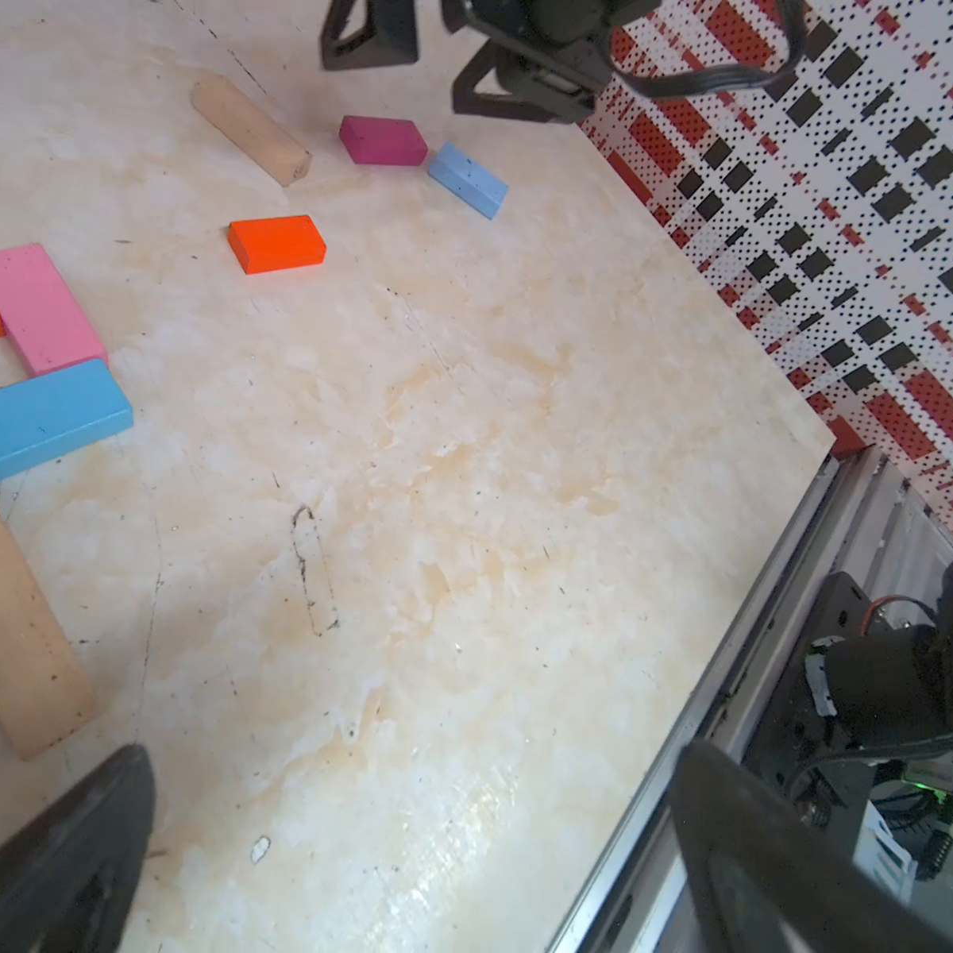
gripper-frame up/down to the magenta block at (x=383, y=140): up: 11.3 centimetres
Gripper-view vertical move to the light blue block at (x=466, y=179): up
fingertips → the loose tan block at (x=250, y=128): 35.8 centimetres
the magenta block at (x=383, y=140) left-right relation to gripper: left
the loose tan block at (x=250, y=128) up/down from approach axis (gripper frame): up: 11.6 centimetres
